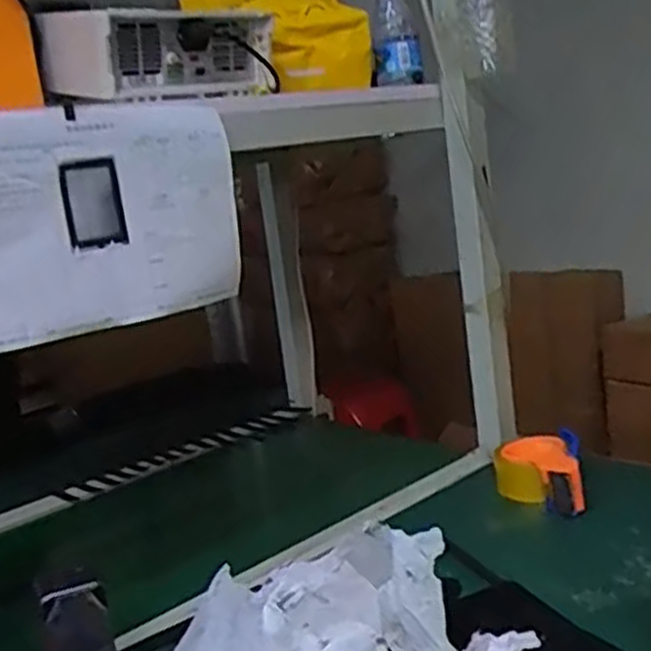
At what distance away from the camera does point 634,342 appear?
6.836ft

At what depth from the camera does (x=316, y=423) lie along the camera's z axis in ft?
4.873

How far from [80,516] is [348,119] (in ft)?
2.408

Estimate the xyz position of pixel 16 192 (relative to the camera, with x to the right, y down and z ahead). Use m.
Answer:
(-0.273, -0.117, 0.685)

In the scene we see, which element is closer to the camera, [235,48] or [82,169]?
[82,169]

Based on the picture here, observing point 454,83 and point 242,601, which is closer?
point 242,601

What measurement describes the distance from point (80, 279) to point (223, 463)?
70.8cm

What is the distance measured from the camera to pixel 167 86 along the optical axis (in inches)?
32.63

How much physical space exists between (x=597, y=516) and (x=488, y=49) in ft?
1.897

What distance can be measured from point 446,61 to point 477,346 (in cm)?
39.8

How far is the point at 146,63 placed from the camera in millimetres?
799

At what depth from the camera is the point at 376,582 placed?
0.614 m

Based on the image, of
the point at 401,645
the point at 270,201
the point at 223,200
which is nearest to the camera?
the point at 401,645

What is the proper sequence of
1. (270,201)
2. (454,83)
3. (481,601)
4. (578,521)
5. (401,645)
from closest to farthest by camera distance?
(401,645) → (481,601) → (578,521) → (454,83) → (270,201)

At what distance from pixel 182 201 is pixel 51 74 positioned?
0.606 feet

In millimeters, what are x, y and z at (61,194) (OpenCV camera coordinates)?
(-235, -116, 691)

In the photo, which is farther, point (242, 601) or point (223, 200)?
point (223, 200)

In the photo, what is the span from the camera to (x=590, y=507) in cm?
92.9

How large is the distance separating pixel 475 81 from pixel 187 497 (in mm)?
836

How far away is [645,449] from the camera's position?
2.062m

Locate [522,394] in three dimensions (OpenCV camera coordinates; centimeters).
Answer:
(60.0, 21.1, 241.7)

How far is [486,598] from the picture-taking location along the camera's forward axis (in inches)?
27.72

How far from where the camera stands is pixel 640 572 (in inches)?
31.09
